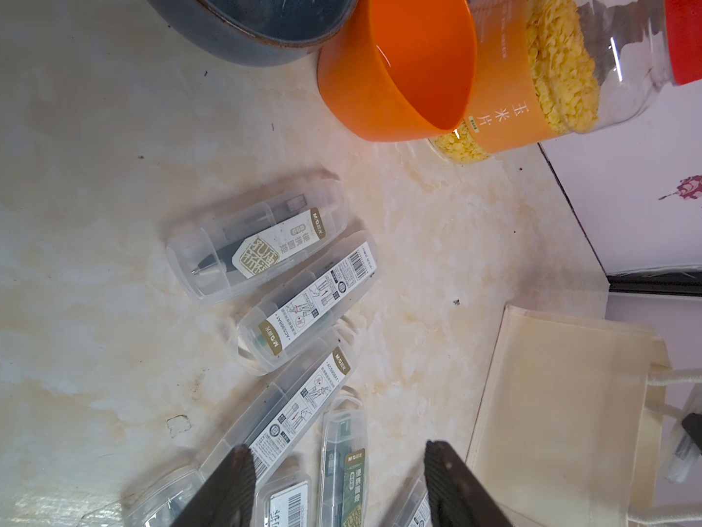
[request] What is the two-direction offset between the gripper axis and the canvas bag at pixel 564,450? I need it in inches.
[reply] 9.4 in right and 8.5 in down
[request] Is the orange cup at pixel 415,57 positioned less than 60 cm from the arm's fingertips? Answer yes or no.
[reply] yes
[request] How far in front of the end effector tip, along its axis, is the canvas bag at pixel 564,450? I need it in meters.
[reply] around 0.169 m
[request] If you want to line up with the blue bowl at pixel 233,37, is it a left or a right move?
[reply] left
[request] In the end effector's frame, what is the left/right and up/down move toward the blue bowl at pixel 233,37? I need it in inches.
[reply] 1.9 in left and 4.5 in up
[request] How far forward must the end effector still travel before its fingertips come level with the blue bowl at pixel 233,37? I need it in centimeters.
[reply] around 12.6 cm
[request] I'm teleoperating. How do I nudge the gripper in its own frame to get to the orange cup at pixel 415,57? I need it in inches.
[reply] 2.7 in right, 4.8 in up and 10.6 in forward
